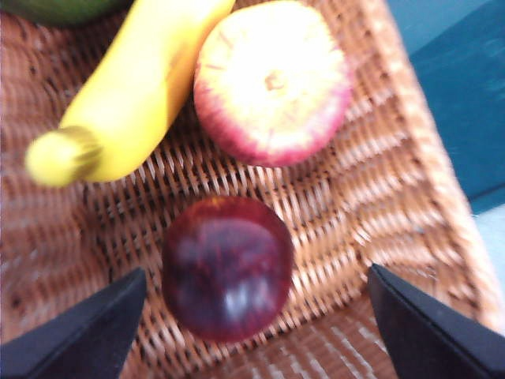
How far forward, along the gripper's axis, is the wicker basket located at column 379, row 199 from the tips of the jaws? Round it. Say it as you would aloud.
three inches

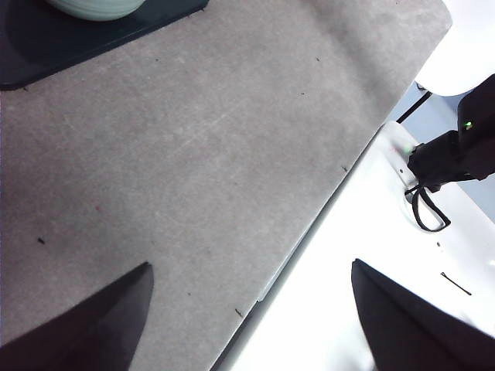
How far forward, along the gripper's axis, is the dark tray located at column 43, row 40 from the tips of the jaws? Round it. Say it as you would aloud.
eight inches

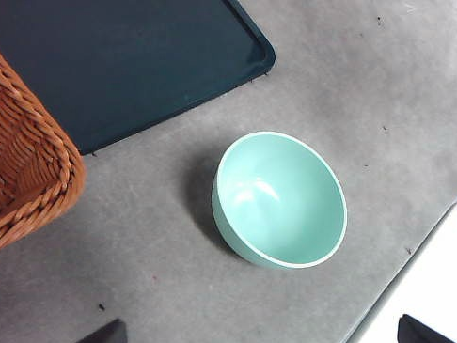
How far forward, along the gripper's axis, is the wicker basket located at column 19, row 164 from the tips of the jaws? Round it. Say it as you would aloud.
seven inches

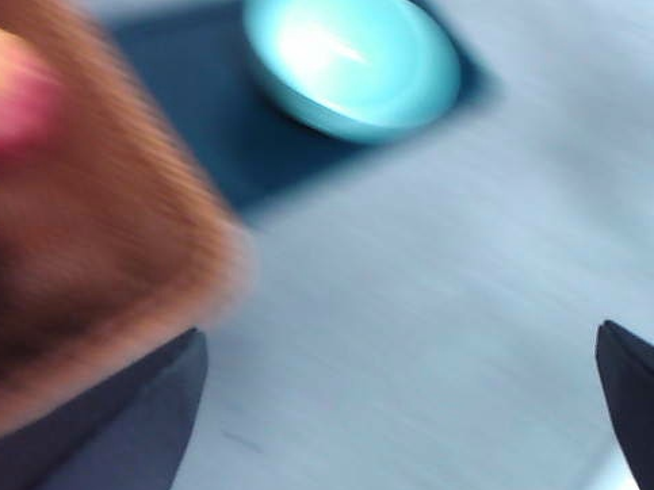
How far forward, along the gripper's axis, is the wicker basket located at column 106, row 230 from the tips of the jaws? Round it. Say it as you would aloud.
seven inches

